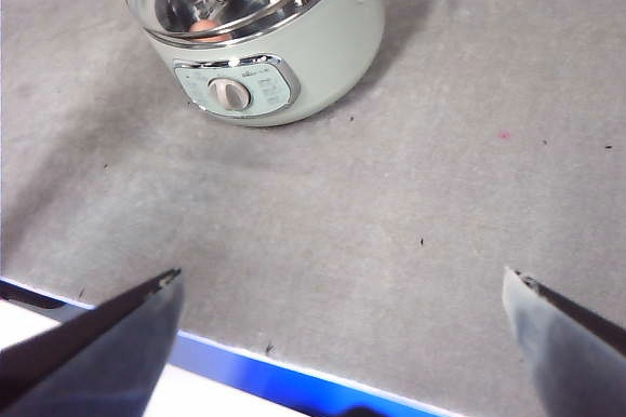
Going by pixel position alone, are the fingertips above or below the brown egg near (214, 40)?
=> below
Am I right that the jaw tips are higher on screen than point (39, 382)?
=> yes
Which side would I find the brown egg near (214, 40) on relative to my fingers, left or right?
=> left
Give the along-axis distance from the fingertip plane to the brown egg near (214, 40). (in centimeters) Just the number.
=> 32.8
